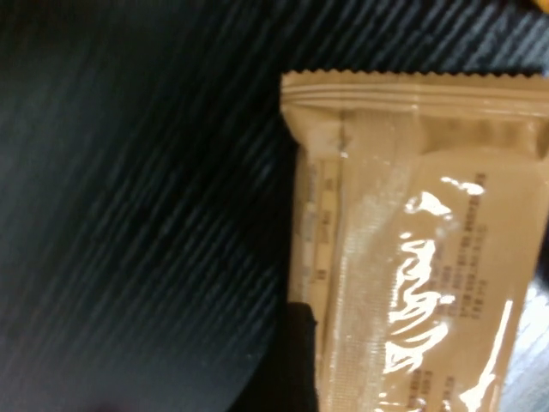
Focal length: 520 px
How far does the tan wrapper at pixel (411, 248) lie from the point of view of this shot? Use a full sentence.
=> The distance from the camera to the tan wrapper at pixel (411, 248) is 133mm.
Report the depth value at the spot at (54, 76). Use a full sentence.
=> The spot at (54, 76) has a depth from the camera of 128mm.
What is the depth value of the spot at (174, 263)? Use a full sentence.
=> In camera coordinates, the spot at (174, 263) has a depth of 149mm.
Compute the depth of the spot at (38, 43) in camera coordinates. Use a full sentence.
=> The distance from the camera to the spot at (38, 43) is 125mm.
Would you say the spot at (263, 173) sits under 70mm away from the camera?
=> no
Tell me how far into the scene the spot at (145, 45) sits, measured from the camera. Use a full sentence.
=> From the look of it, the spot at (145, 45) is 126mm from the camera.
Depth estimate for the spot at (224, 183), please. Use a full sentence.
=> The range from the camera to the spot at (224, 183) is 139mm.
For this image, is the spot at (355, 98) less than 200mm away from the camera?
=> yes
